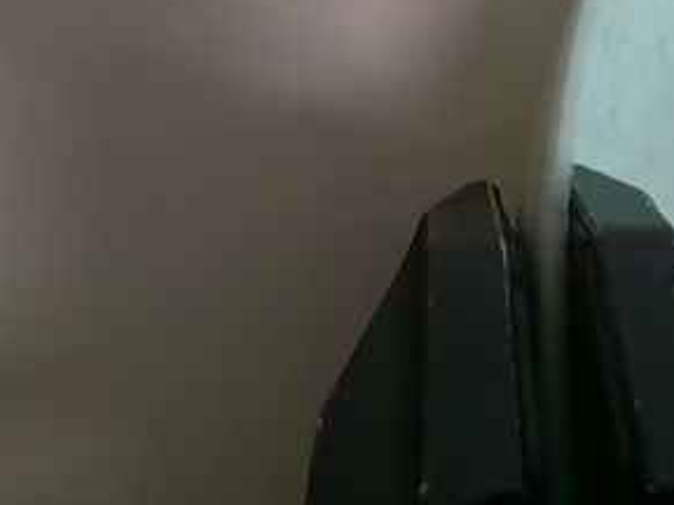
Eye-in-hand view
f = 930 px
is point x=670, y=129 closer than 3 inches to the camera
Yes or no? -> No.
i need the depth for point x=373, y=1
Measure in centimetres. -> Its depth is about 11.9 centimetres.
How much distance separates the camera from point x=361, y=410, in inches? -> Depth: 2.7 inches.
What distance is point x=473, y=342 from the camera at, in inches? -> Looks like 2.7 inches.
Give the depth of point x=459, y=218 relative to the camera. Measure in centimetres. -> Somewhere near 8.1 centimetres.
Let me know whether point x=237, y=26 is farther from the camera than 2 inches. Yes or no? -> Yes.
